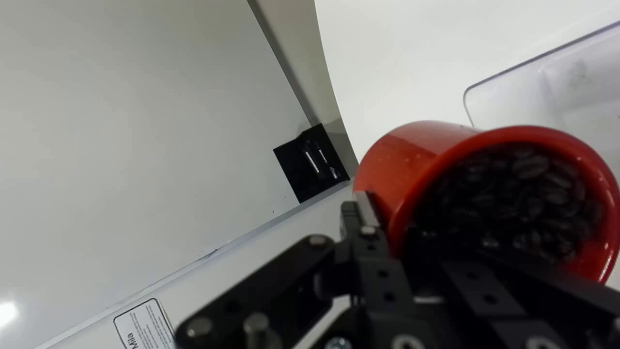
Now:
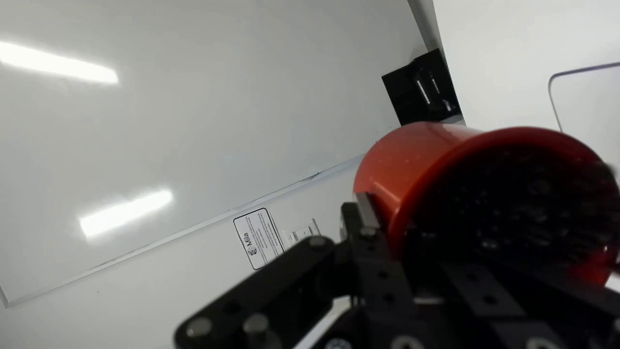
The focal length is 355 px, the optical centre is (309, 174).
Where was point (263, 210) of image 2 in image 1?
[153, 301]
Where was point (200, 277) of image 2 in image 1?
out of view
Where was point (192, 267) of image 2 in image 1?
out of view
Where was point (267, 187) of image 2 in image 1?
[156, 273]
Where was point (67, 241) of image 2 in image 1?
out of view
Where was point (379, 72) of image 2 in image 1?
[269, 144]
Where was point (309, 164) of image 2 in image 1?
[205, 241]
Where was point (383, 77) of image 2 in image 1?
[275, 150]
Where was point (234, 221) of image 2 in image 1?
[115, 320]
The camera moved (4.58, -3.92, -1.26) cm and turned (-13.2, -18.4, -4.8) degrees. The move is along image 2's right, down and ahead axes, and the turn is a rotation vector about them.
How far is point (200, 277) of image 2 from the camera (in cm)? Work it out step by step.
Same point in image 1: out of view, so can't triangulate
Estimated depth ≈ 147.5 cm
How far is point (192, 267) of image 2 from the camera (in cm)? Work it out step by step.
Same point in image 1: out of view, so can't triangulate
Estimated depth ≈ 146.1 cm
